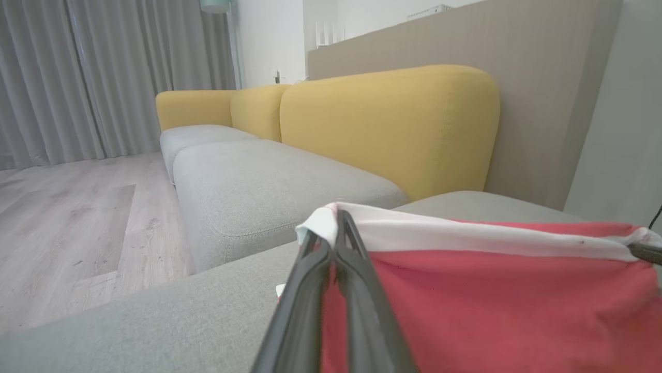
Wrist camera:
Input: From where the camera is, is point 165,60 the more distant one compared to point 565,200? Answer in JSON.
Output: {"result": true}
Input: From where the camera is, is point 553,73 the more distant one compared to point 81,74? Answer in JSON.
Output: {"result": false}
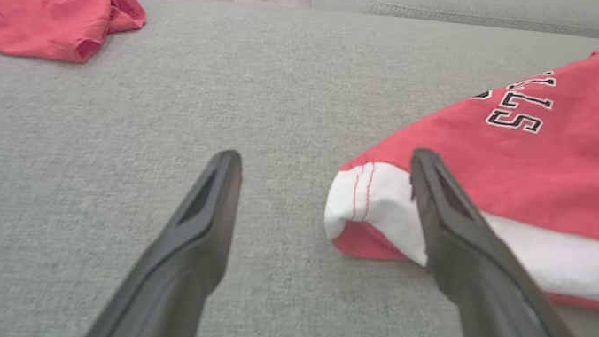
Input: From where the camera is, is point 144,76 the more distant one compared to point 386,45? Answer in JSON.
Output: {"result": false}
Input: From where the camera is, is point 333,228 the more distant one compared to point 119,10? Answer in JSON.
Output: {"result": false}
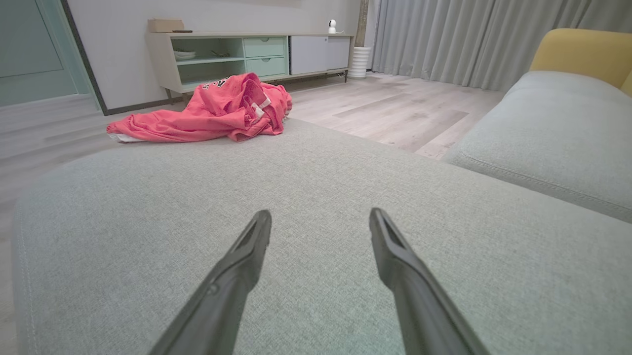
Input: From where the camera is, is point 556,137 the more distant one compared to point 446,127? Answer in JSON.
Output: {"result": false}
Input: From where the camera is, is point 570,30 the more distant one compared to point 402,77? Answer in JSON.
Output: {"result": false}
